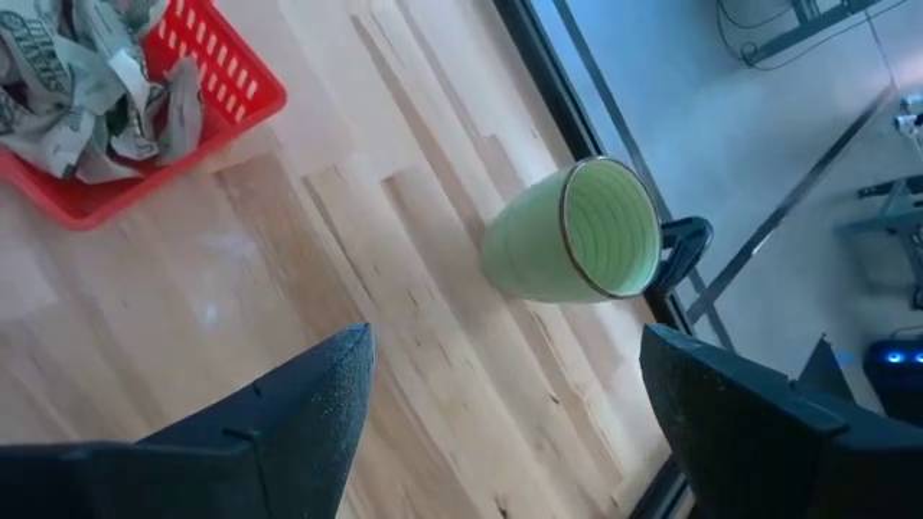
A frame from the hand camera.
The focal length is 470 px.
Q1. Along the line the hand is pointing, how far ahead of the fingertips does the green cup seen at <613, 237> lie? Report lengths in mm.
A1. approx. 218 mm

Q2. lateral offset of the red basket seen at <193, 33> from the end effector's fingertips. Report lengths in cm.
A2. 15.3 cm left

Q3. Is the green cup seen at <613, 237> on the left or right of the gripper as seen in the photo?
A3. right

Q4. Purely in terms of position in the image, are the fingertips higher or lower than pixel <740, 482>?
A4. higher

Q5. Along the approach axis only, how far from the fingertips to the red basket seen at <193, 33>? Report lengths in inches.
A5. approx. 6.7 in

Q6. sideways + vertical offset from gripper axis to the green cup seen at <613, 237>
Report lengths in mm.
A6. 90 mm right and 44 mm down

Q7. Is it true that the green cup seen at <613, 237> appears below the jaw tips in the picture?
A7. no

